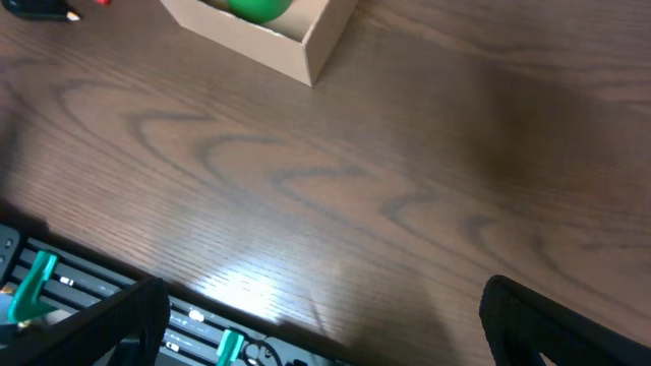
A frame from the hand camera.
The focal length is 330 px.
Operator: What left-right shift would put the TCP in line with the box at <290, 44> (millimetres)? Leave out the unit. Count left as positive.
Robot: 32
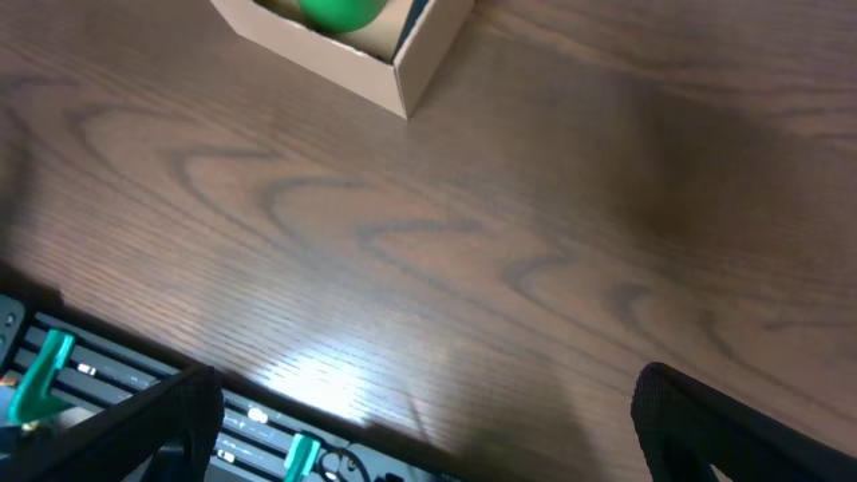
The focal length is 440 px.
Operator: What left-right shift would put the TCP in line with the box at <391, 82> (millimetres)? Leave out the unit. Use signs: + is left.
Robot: 28
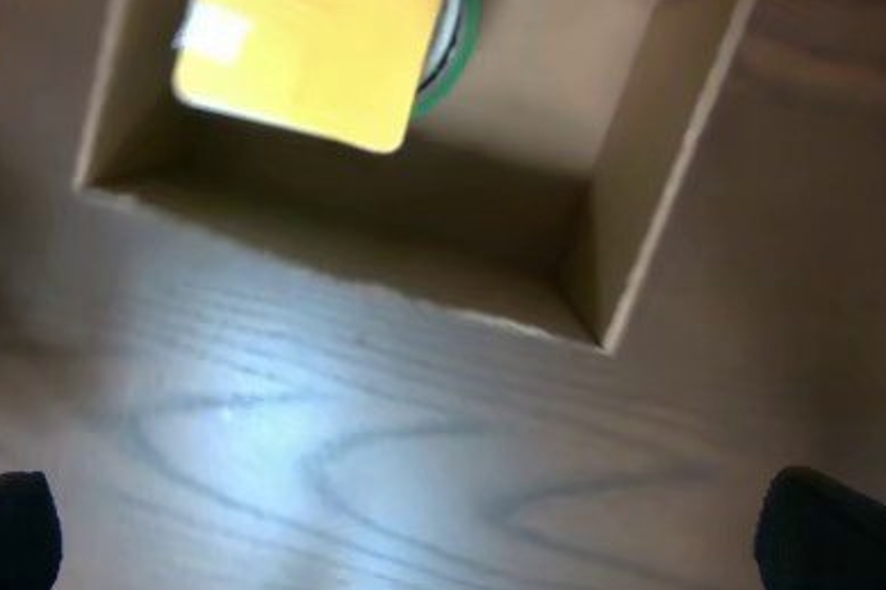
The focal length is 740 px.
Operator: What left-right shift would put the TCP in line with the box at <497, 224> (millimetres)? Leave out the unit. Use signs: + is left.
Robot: -42
